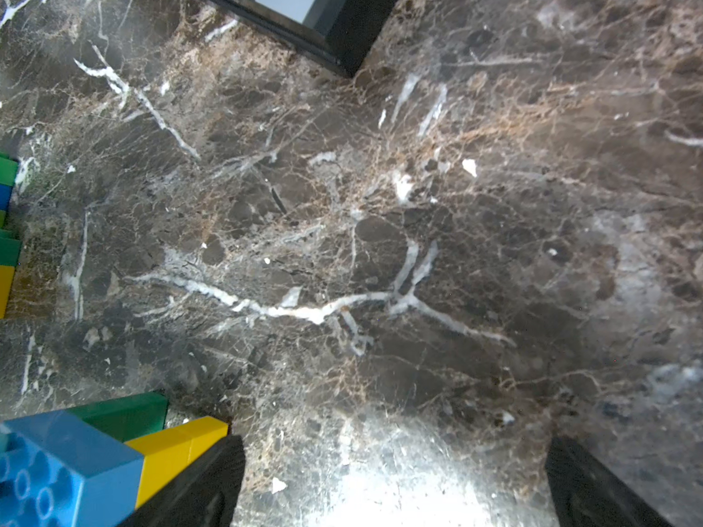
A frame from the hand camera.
Prompt: Estimate the straight-line distance from the gripper tips to the yellow brick seen at <178, 448>. Measure in mm.
Response: 106 millimeters.

Prompt: How far does the TCP still need to travel forward to reach the level of the green brick seen at <125, 413> in mm?
Response: 47 millimeters.

